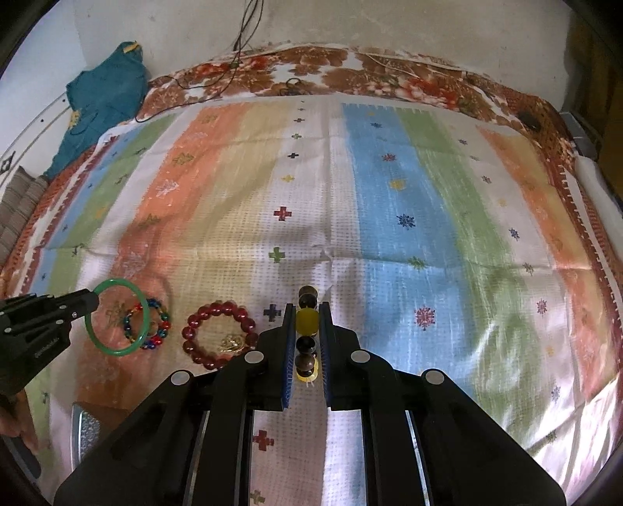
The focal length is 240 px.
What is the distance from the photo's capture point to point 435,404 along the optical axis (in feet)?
0.170

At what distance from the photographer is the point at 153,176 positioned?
320 mm

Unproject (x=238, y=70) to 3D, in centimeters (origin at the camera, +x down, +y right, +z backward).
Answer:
(-57.3, -22.6, -55.6)

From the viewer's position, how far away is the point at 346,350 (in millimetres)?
85

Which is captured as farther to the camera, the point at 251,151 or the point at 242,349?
the point at 251,151

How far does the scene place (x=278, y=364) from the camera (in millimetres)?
77

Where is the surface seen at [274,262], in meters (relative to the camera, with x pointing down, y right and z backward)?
(0.008, -0.035, -0.231)

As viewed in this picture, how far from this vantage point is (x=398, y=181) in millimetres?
294

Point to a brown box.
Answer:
(97, 413)

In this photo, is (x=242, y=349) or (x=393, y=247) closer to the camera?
(x=242, y=349)

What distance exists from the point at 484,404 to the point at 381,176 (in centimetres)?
29.5

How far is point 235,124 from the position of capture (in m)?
0.389

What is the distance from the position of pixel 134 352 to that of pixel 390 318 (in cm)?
25.8

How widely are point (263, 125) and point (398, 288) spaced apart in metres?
0.352

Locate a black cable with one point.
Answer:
(218, 81)

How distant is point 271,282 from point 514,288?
27.9 cm

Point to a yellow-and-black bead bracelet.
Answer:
(307, 320)

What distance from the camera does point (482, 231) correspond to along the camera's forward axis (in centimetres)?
25.1

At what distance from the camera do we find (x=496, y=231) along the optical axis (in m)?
0.252

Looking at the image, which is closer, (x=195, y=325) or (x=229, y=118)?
(x=195, y=325)
